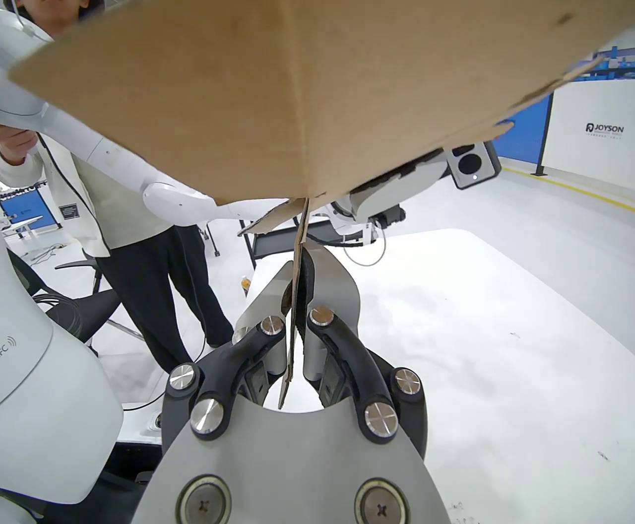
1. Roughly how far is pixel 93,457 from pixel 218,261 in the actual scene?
Pixel 218,261 lies at a distance from pixel 93,457 of about 212.1 cm.
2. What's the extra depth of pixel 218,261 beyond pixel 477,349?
Along the optical axis, pixel 218,261 is offset behind pixel 477,349 by 200.3 cm.
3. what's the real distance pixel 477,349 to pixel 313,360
A string stretched from pixel 477,349 to pixel 313,360 would measure 36.2 cm.
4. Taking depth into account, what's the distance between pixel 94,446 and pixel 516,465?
The distance of pixel 94,446 from pixel 516,465 is about 50.2 cm.
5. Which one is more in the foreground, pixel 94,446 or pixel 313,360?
The nearer to the camera, of pixel 94,446 and pixel 313,360, is pixel 313,360.
